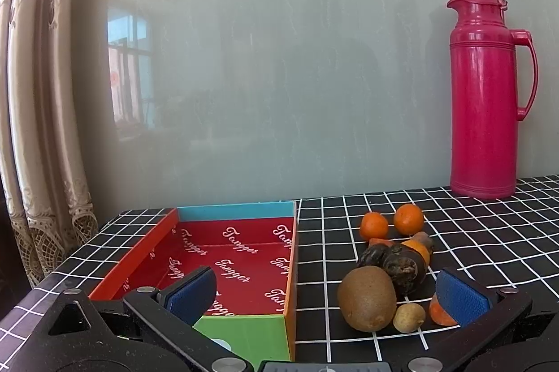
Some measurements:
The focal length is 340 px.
If the picture stays fixed, which way must the frame move to put the small tan round fruit seen at 408,319 in the centre, right or left? Return JSON.
Answer: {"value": "right"}
Want the kiwi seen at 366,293 closer to the image centre? Push it from which side, left or right? Return JSON.
Answer: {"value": "right"}
If a camera's view just spans the small tan round fruit seen at 408,319, would the kiwi at that same distance fit inside it too? Return JSON.
Answer: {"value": "no"}
If the camera rolled a full turn around its lens axis, which side of the image would the kiwi be on, left or right? Return JSON.
Answer: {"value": "right"}
If a lid made to fit the small tan round fruit seen at 408,319 were put over the kiwi, would it be too small? Return JSON.
Answer: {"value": "yes"}
Which half of the photo could you skip when looking for the small tan round fruit seen at 408,319, left or right? Return JSON.
Answer: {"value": "left"}
